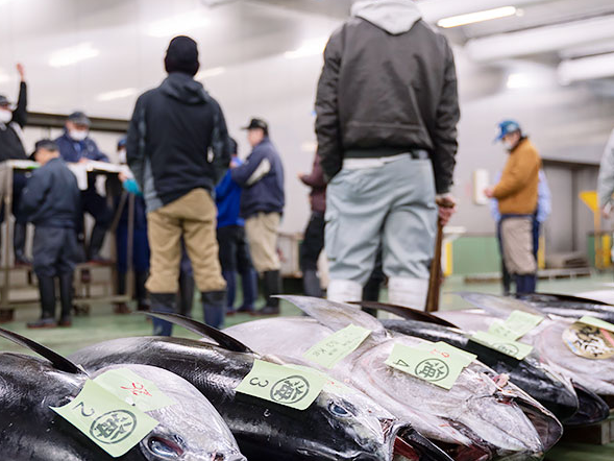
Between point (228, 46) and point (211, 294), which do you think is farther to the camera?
point (228, 46)

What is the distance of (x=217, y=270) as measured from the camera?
216 inches

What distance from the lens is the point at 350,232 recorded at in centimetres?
409

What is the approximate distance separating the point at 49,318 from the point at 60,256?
59 centimetres

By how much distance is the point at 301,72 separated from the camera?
583 inches

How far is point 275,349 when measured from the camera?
2.35m

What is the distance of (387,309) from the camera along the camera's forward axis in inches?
110

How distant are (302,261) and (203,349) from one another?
6.44 metres

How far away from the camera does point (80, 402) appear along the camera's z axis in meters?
1.49

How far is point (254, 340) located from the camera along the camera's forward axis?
240 centimetres

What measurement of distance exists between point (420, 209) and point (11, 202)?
637 cm

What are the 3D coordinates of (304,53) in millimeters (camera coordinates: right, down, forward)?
(-47, -2896, 14895)

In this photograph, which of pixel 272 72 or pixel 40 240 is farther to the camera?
pixel 272 72

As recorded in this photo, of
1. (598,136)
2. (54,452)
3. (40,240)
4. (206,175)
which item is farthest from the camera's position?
(598,136)

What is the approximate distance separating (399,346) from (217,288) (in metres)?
3.35

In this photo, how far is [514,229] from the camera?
831 centimetres

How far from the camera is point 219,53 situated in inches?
531

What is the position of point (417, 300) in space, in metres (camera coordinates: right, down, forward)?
(0.49, 0.32, 4.06)

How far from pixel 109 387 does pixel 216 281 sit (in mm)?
3969

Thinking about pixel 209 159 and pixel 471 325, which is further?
pixel 209 159

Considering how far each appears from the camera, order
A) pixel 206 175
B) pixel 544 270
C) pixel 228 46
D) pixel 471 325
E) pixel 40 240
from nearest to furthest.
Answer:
pixel 471 325
pixel 206 175
pixel 40 240
pixel 228 46
pixel 544 270

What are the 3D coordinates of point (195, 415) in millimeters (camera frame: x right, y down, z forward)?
(-194, 321, 1534)

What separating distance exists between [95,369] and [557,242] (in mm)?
20688
